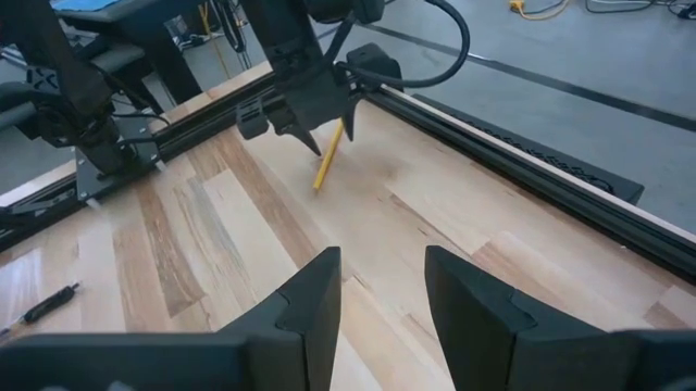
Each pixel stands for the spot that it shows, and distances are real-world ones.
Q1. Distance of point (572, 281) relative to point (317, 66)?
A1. 29.8 cm

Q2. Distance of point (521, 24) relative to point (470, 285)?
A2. 292.0 cm

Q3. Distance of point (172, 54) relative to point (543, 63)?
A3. 201.4 cm

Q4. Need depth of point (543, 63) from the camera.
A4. 205.1 cm

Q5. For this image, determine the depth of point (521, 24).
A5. 244.7 cm

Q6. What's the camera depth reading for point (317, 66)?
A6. 35.0 cm

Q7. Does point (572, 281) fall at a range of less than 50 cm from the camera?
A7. Yes

